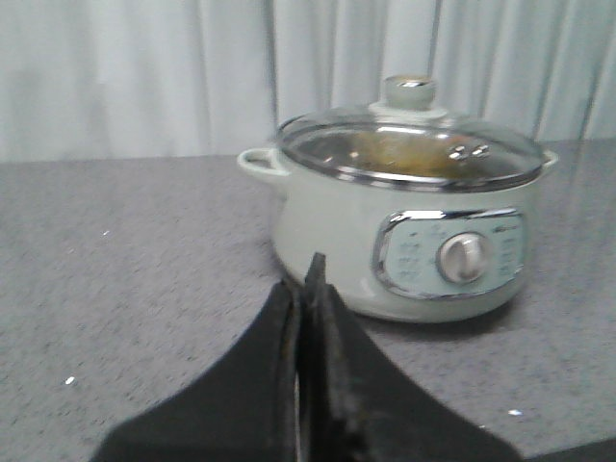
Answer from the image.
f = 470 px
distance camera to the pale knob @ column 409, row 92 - 0.407 metres
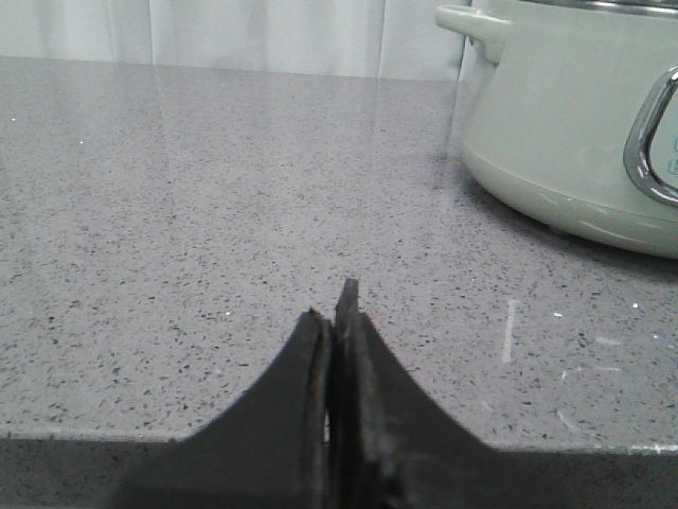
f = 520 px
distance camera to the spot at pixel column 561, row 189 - 0.295 metres
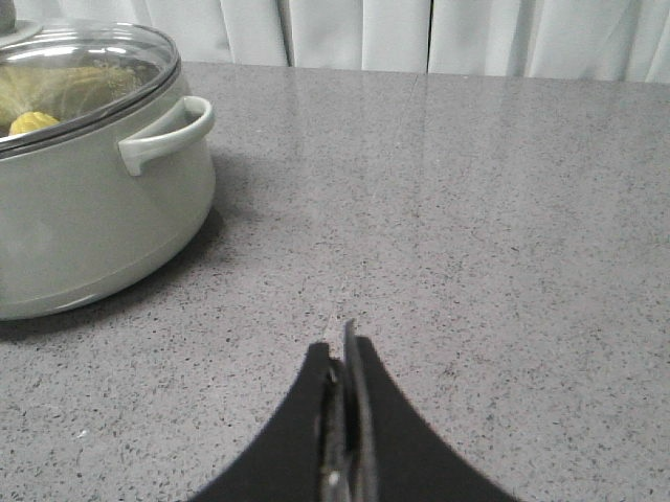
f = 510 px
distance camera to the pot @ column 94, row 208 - 0.321 metres
